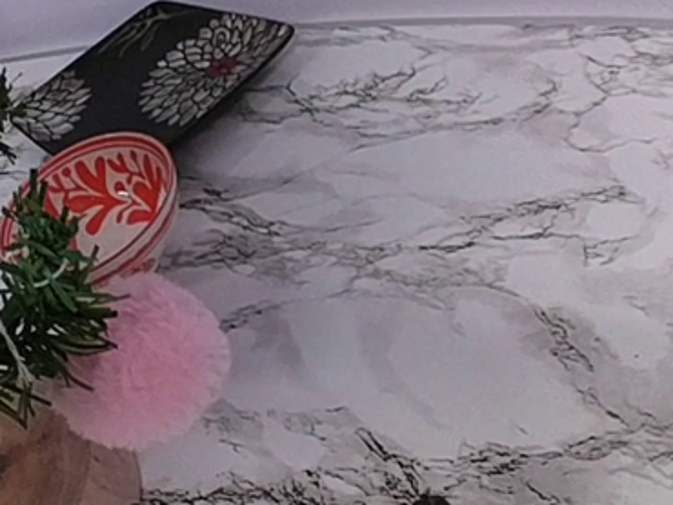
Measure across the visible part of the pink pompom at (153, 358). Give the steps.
Actual span ~ 5.7 cm
Edges: (109, 445), (188, 291)
Span in pixels = sqrt((188 - 109)**2 + (445 - 291)**2) = 173 px
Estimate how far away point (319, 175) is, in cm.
39.2
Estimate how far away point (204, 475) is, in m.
0.275
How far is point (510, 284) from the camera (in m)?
0.302
